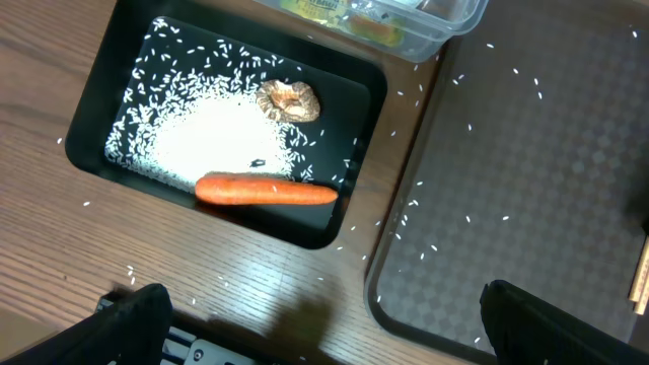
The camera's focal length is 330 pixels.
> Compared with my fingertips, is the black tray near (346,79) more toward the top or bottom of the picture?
top
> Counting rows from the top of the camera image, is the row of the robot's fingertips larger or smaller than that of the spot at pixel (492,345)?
smaller
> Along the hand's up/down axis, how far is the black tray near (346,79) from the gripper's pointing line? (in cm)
1.7 cm up
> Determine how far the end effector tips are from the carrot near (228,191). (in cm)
24.4 cm
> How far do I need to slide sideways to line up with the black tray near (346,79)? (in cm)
2.0 cm to the right
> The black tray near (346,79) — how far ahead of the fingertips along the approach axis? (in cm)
29.0 cm
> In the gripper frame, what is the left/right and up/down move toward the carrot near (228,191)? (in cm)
9.5 cm to the left and 7.5 cm down
